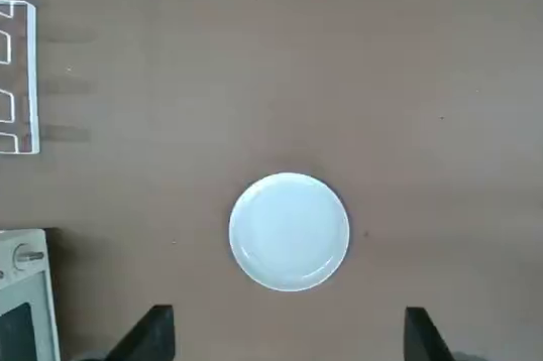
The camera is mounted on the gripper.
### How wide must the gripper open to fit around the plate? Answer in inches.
Approximately 7.2 inches

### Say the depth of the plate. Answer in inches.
Approximately 24.0 inches

